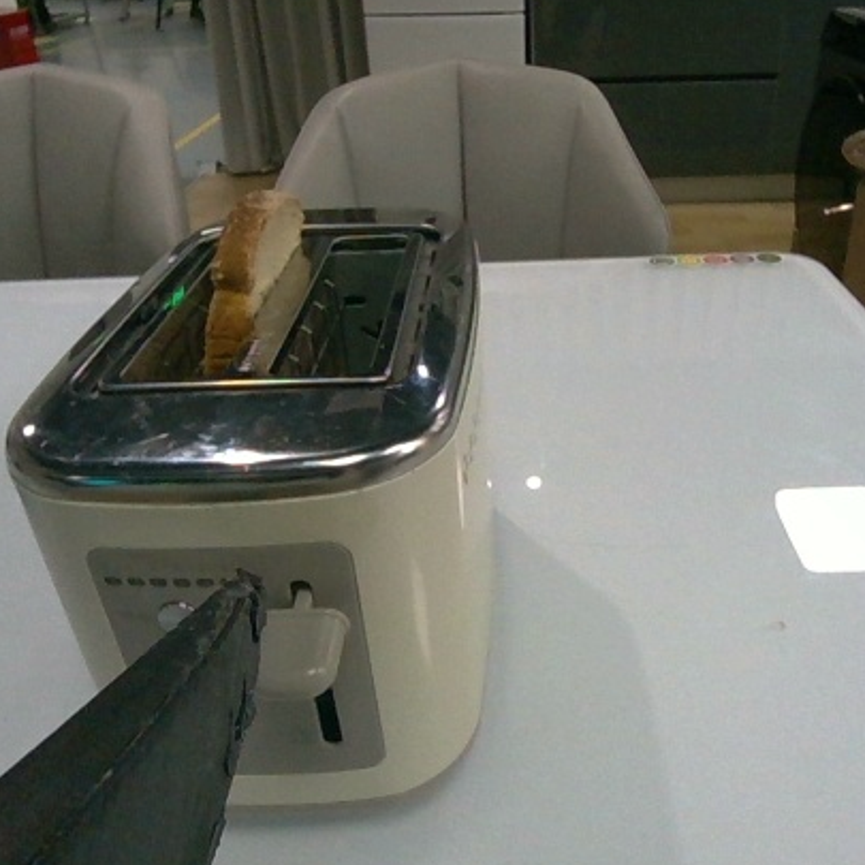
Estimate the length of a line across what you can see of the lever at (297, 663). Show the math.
Real size ≈ 3.0 cm
Opposite edges: (288, 701), (312, 605)
Size in pixels = √((312 − 288)² + (701 − 605)²) = 99 px
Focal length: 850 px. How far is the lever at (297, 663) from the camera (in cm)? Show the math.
Distance from the camera = focal length × real size ÷ size in pixels = 850 × 3.0 ÷ 99 = 25.8 cm
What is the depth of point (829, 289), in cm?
81.5
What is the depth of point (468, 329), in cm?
33.6
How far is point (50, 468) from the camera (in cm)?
25.5
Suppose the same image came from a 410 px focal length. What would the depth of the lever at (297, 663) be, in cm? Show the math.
Distance from the camera = focal length × real size ÷ size in pixels = 410 × 3.0 ÷ 99 = 12.4 cm
